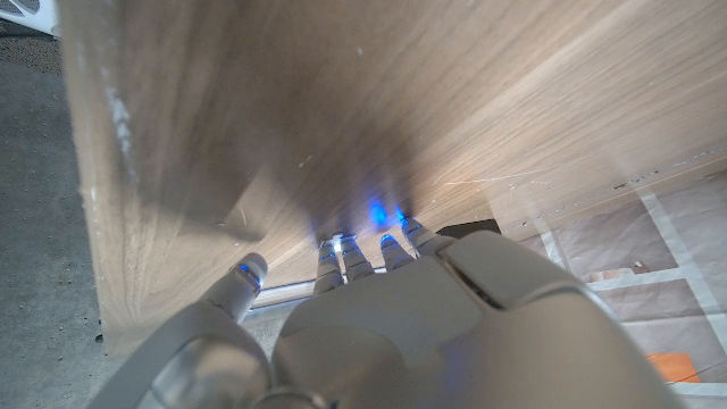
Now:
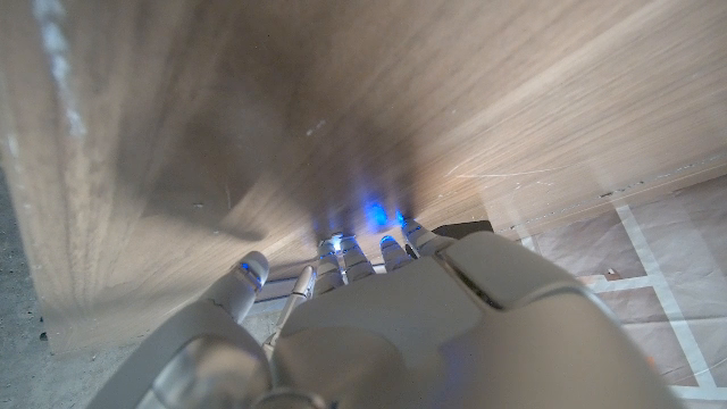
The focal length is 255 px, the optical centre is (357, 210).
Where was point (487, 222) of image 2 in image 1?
[493, 220]
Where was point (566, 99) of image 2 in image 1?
[528, 117]
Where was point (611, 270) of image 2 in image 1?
[639, 263]
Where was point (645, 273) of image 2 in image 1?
[676, 264]
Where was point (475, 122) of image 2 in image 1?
[446, 142]
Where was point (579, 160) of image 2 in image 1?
[571, 160]
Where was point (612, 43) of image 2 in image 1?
[551, 75]
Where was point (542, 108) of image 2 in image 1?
[507, 126]
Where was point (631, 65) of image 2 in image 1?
[580, 86]
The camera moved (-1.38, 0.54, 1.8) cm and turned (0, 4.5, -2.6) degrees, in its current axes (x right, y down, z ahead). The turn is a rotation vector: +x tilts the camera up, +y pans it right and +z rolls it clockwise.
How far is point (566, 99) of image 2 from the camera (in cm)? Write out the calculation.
Match in image 1: (528, 117)
Lens distortion: small, but non-square pixels can throw off triangulation
Depth ≈ 9.8 cm
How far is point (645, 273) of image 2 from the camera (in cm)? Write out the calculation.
Match in image 1: (676, 264)
Lens distortion: small
Corrected for the turn = (676, 264) rotated by (0, -4.5, 2.6) degrees = (627, 272)
Shift in x = 627 - 645 = -18 px
Pixels from centre = 627 - 357 = 270 px
Depth = (focal length · move right - pixels from centre · move ahead) / shift = (255 · (-1.38) - 270 · 1.8) / (-18) = (-351.9 - 486) / (-18) = -837.9 / (-18) = 46.5 cm
